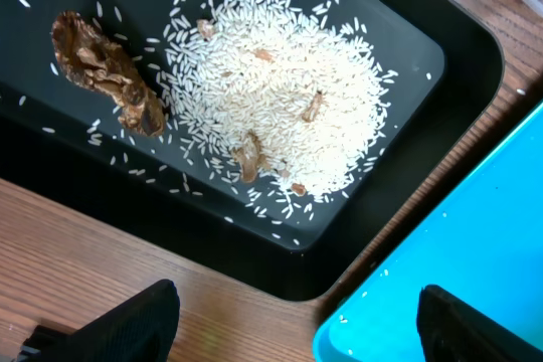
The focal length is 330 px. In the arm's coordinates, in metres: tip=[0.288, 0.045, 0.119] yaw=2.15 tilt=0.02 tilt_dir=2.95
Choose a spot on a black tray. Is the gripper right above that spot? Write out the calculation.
Black tray: at (49, 162)
Where the gripper would land: (296, 153)
Offset right in the image: about -0.146 m
Offset up in the image: about -0.002 m
Image right, in the arm's axes = (cos(yaw), sin(yaw)) = (cos(2.15), sin(2.15)) = (-0.547, 0.837)
Image up, in the arm's axes = (-sin(yaw), cos(yaw)) = (-0.837, -0.547)
Move = offset right * image right + offset up * image up = -0.146 * (-0.547, 0.837) + (-0.002) * (-0.837, -0.547) = (0.082, -0.121) m
Goal = tip + move = (0.288, 0.045) + (0.082, -0.121) = (0.370, -0.076) m
Length of the move = sqrt(0.082^2 + (-0.121)^2) = 0.146 m
Lined up (within 0.02 m)? 0.146 >= 0.02, so no
